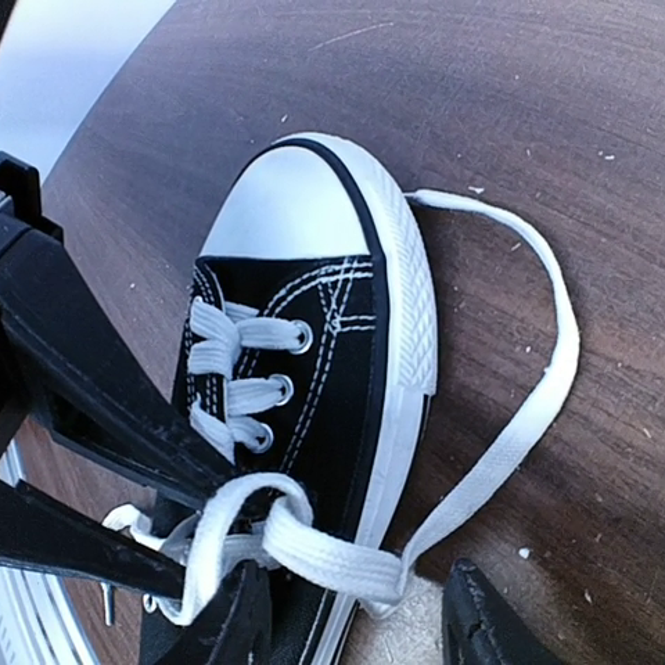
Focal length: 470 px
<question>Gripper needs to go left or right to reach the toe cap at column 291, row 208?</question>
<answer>Left.</answer>
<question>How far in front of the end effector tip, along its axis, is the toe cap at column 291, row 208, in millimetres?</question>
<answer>Approx. 82 millimetres.</answer>
